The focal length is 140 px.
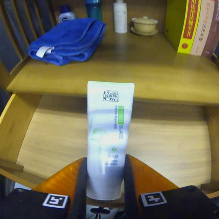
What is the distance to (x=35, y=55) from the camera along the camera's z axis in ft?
0.994

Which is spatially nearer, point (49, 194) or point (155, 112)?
point (49, 194)

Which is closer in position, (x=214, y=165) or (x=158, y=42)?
(x=214, y=165)

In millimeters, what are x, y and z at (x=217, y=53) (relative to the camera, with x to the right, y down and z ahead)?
(312, -177, 284)

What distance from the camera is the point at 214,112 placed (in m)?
0.306

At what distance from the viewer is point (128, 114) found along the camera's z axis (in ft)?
0.391

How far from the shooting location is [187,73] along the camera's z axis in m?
0.276

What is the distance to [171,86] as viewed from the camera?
251 millimetres

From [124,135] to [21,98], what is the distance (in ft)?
0.992

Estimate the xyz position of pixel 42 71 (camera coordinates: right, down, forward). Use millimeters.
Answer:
(-156, -100, 295)

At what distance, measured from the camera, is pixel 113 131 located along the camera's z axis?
0.394 feet

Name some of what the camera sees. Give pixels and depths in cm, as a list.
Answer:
- tube (107, 133): 12.0 cm

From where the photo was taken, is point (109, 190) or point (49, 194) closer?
point (49, 194)

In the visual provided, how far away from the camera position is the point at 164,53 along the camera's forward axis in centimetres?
32.8

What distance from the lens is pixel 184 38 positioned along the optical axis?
29.0 centimetres

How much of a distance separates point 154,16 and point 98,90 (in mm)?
463

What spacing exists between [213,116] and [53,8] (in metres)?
0.665

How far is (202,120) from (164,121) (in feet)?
0.401
